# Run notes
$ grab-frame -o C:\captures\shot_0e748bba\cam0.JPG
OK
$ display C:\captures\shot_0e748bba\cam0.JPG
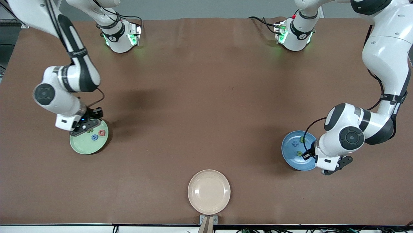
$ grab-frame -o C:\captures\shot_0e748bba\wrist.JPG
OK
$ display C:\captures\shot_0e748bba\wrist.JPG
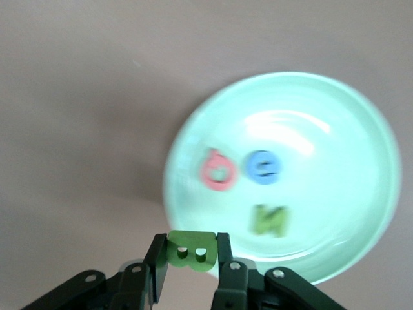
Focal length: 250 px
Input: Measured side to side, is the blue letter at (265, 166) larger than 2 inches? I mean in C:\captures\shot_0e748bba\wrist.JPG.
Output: No.
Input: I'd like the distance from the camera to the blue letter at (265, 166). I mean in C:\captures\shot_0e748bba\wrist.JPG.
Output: 8.9 inches.
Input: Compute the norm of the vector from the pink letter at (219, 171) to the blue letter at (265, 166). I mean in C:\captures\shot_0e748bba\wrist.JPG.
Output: 1.6 inches.
